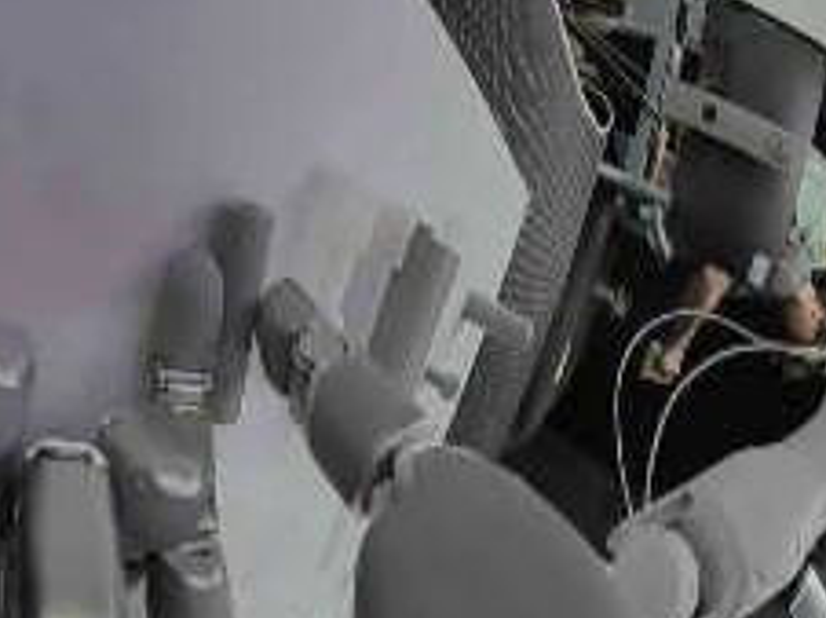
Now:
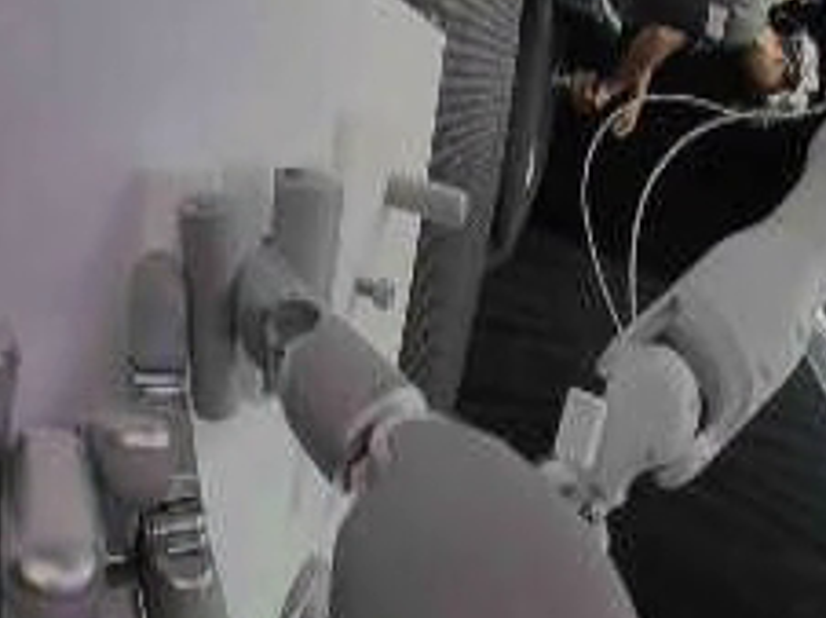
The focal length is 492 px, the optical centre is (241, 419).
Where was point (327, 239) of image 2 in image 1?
[439, 289]
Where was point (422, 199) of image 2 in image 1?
[490, 316]
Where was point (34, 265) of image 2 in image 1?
[238, 179]
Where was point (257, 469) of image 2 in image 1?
[312, 494]
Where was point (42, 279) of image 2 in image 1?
[239, 195]
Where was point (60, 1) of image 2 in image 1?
out of view
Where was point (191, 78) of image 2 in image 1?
[369, 116]
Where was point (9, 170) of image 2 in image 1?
[248, 93]
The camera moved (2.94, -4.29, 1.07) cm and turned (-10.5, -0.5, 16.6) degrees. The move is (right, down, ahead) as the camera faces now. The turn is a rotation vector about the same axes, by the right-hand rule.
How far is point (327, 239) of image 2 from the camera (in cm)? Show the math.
In image 1: (439, 289)
Lens distortion: too large to triangulate
Depth ≈ 14.7 cm
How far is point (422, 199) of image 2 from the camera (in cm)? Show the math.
In image 1: (490, 316)
Lens distortion: too large to triangulate
Depth ≈ 22.9 cm
